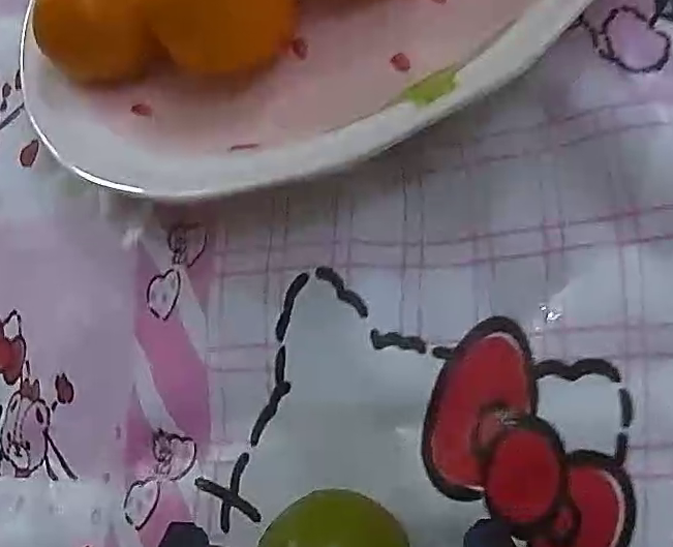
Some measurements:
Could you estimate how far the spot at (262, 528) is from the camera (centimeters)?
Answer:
13.6cm
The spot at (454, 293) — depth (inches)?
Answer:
5.3in
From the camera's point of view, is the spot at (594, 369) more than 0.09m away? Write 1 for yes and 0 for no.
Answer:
1
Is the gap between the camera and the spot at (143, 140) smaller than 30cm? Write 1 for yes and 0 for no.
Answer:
1
